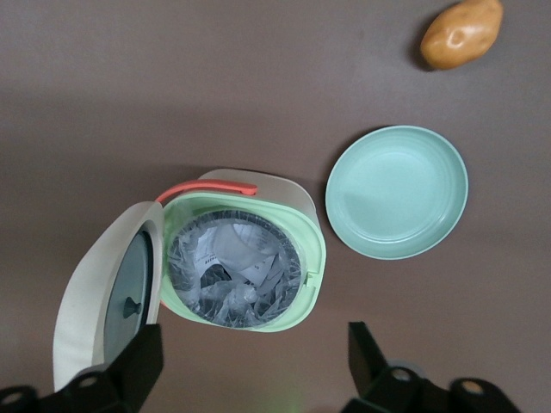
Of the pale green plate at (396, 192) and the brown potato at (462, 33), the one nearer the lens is the brown potato.
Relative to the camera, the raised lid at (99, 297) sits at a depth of twenty centimetres.
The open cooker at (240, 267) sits thirty-three centimetres from the camera.
